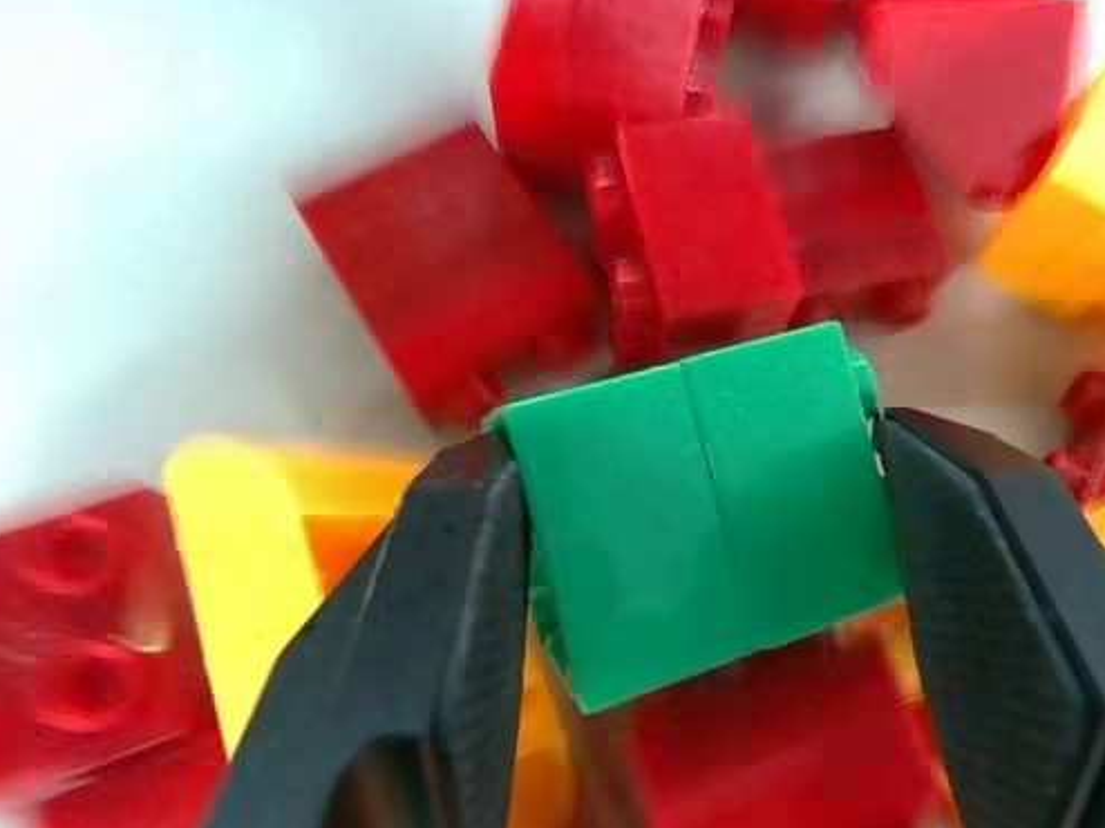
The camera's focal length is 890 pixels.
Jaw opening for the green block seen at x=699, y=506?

~0.038 metres

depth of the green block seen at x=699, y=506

~0.092 metres

